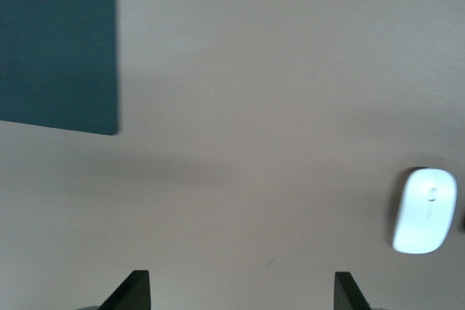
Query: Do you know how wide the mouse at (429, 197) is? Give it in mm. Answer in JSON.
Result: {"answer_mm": 62}
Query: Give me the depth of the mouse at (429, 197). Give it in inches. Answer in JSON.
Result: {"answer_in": 13.8}
